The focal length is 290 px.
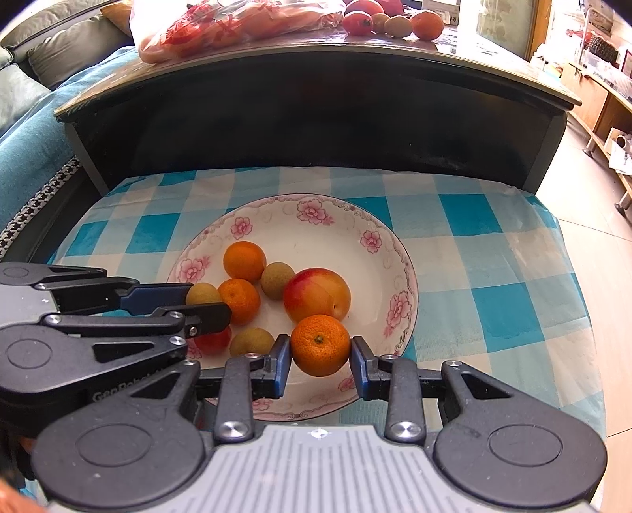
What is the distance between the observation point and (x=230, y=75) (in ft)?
0.74

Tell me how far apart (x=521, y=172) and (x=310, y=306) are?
287 mm

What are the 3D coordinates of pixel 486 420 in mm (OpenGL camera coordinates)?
(39, -34, -54)

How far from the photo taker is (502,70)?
166 millimetres

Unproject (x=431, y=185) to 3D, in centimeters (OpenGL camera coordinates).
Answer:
(12.1, 9.5, -28.6)

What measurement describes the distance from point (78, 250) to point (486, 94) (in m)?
0.48

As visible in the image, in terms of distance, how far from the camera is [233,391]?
73mm

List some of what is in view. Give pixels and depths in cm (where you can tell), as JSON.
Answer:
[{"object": "dark raised table", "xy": [316, 98], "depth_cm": 24.5}, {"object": "sofa", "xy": [31, 98]}, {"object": "white flowered plate", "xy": [339, 225], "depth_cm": 24.2}, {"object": "red plastic bag", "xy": [236, 19]}]

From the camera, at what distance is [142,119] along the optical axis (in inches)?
10.82

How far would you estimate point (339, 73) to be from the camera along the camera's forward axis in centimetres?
21.8

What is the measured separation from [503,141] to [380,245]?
188 mm

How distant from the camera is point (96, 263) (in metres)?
0.26

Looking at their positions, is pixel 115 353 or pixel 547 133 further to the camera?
pixel 547 133

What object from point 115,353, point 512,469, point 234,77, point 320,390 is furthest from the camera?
point 234,77

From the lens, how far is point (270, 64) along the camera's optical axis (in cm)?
21.4

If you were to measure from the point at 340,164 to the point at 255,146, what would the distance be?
0.10 metres

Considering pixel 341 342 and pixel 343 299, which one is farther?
pixel 343 299

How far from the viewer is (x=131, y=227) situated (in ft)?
0.96
